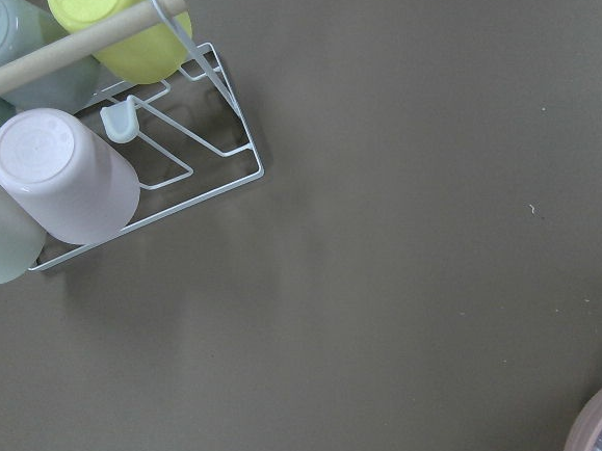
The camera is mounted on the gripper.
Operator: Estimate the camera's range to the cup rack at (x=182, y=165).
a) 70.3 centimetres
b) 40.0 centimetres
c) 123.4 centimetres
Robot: b) 40.0 centimetres
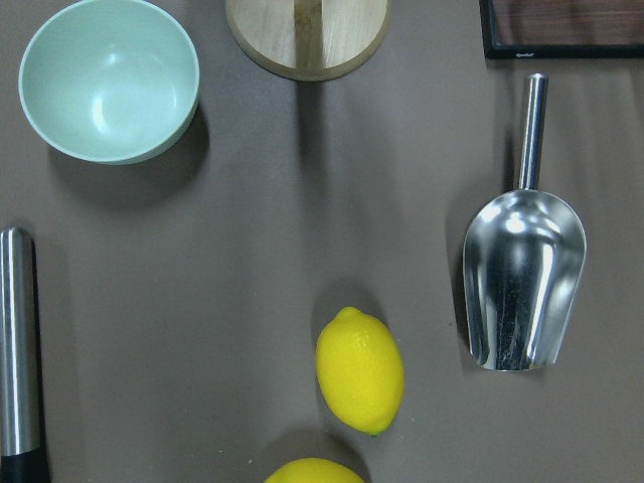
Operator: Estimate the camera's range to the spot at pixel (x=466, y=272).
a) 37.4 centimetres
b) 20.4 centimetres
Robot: a) 37.4 centimetres
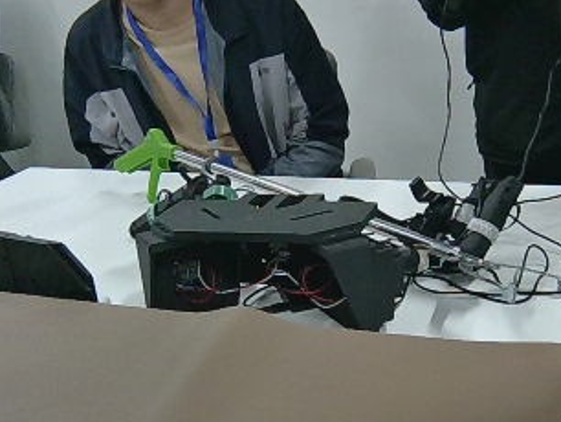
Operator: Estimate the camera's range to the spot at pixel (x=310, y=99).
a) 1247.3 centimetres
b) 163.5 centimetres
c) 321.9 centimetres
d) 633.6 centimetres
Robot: b) 163.5 centimetres
